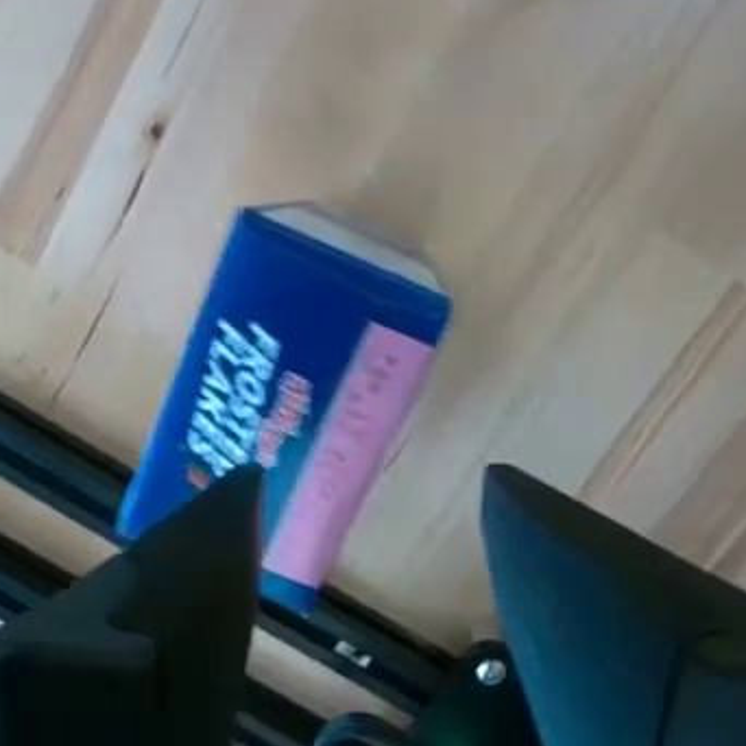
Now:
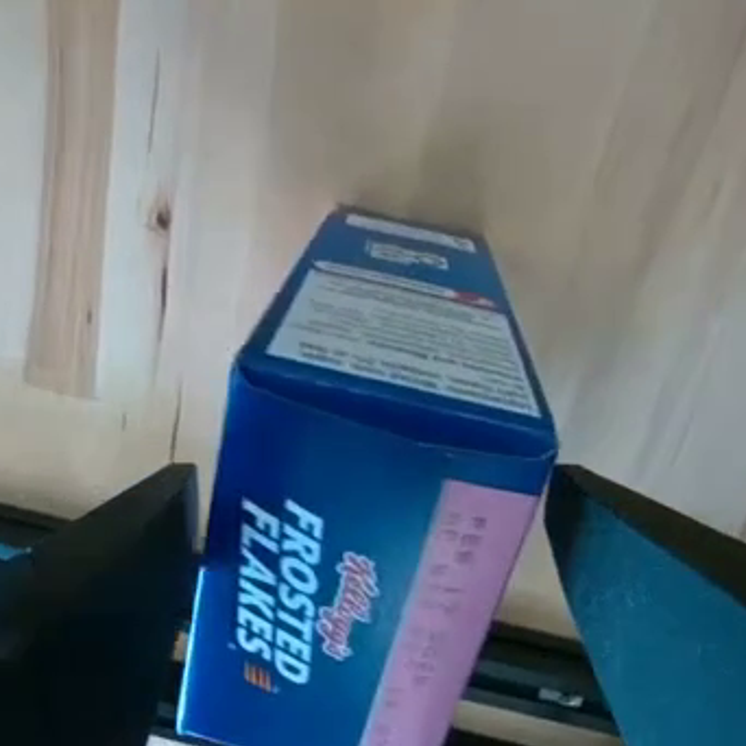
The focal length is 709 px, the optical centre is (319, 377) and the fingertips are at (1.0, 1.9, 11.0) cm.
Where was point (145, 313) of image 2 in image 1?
[112, 204]
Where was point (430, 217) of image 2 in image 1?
[374, 232]
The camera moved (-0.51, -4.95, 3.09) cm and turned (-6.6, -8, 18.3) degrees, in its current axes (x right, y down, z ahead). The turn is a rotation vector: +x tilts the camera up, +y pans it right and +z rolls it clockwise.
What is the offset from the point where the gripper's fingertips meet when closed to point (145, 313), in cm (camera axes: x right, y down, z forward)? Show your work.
Match in image 1: (112, 204)
Lens distortion: small
With the camera's turn undone = (112, 204) rotated by (6.6, 8, -18.3) degrees = (154, 183)
Parallax in y = 183 - 313 = -130 px
Pixels from centre = 183 - 377 = -194 px
Depth = (focal length * move down - pixels from centre * move ahead) / parallax = (709 * (-4.95) - (-194) * 3.09) / (-130) = (-3509.55 - (-599.46)) / (-130) = -2910.09 / (-130) = 22.4 cm
Right of the camera = (x - centre x) * depth / focal length = (145 - 319) * 22.4 / 709 = -5.5 cm
Down from the camera = (y - centre y) * depth / focal length = (313 - 377) * 22.4 / 709 = -2.0 cm
Offset = (right, down, depth) - fingertips = (-5.5, -2.0, 22.4) - (1.0, 1.9, 11.0) = (-6.5, -3.9, 11.4) cm
Would the fingertips close on that exact spot? no
